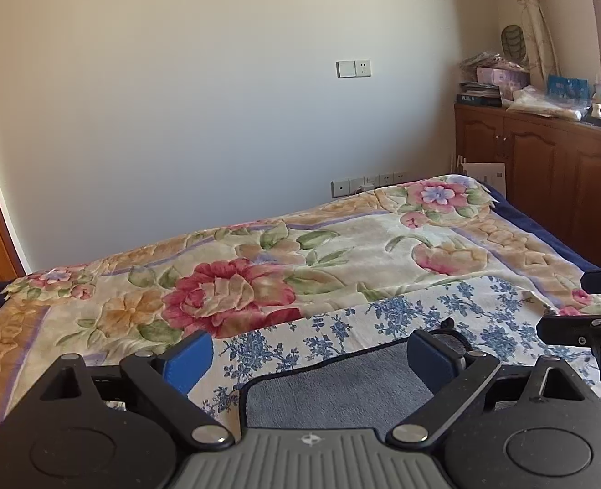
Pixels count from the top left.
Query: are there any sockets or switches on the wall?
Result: yes, there are some
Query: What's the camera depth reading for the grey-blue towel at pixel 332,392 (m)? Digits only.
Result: 0.37
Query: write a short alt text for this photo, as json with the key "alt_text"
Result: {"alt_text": "a gripper's view of a bed with floral covers and a grey cloth, next to a plain wall and a wooden cabinet"}
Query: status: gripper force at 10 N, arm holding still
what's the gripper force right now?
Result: 10 N
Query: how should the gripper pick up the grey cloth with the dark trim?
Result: pinch an edge and lift gently
